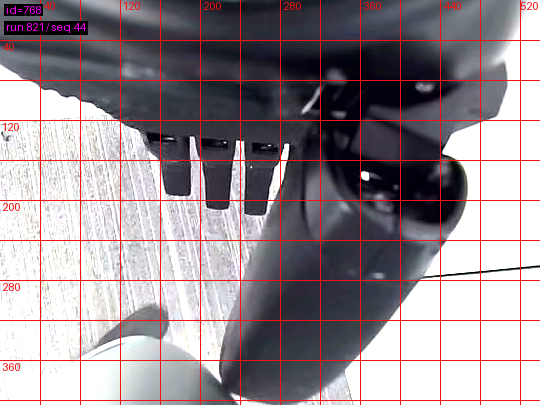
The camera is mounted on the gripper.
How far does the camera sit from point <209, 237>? 0.614 metres
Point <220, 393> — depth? 0.152 metres
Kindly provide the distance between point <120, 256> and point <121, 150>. 0.200 metres
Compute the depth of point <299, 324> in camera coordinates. 0.070 metres
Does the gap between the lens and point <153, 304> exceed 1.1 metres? nope
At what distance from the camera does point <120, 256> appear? 0.564 metres
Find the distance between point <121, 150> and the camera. 0.605 metres
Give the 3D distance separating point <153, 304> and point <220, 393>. 0.457 metres
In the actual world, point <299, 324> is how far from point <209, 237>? 0.560 metres
